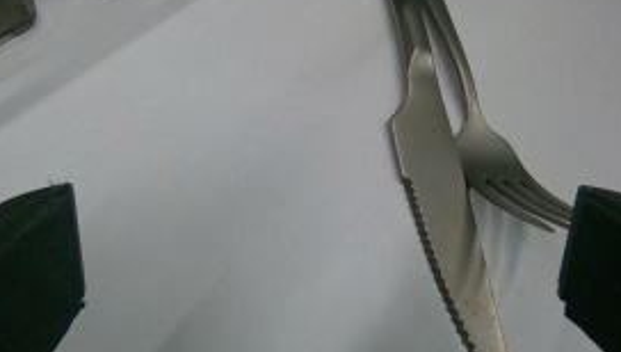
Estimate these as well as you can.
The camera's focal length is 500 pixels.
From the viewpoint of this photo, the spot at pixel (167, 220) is 140 mm away.
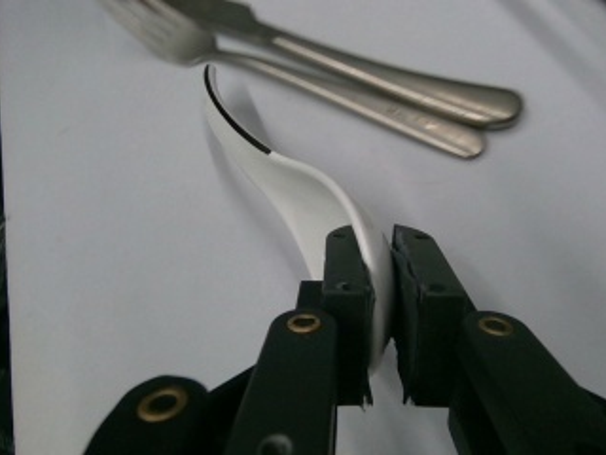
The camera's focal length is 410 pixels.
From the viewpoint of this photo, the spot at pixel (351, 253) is 89 mm away.
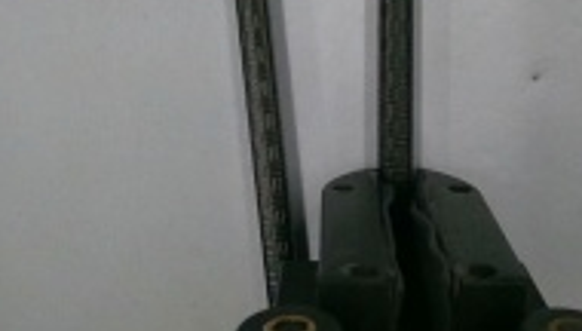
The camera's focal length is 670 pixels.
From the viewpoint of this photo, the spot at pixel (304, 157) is 103 mm away.
